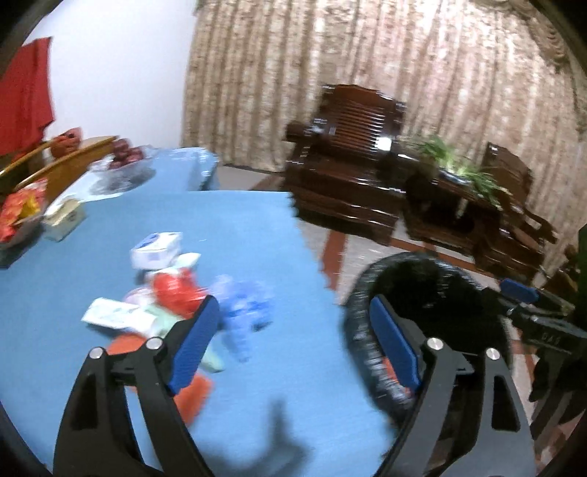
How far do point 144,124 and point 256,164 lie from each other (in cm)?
127.6

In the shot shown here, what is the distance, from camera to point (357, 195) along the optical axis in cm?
131.4

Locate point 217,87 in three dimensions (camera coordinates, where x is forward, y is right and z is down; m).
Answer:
(1.854, -0.812, -1.606)

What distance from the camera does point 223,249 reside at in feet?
1.298

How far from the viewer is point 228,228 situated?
44.8 cm

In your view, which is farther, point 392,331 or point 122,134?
point 122,134

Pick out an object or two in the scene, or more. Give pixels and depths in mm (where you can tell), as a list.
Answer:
- tissue box [64,218]
- bin [356,319]: 274 mm
- blue plastic bag [244,312]: 258 mm
- red wrapper [172,290]: 245 mm
- fruit bowl [121,163]: 535 mm
- white box [156,250]: 276 mm

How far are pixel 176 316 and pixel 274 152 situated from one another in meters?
2.148

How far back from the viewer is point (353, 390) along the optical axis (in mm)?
217

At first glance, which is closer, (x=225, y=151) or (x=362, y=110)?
(x=362, y=110)

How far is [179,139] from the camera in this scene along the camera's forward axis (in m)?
2.200

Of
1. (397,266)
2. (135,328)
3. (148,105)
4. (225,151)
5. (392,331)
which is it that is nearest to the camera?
(392,331)

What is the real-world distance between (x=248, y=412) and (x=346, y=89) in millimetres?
2019

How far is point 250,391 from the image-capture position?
0.205 metres

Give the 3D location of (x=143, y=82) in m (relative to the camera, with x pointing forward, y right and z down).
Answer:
(1.320, -1.394, -1.457)

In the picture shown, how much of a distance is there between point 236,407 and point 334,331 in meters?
0.163

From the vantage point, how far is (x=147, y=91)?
1428 mm

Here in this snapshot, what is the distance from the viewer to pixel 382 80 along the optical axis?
1485 mm
